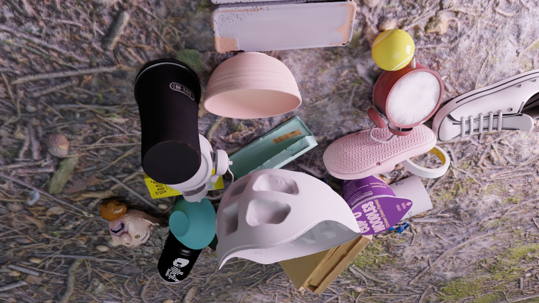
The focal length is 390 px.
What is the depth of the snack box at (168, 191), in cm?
77.9
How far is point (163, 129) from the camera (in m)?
0.510
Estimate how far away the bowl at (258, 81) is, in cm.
60.4
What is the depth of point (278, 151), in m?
0.721
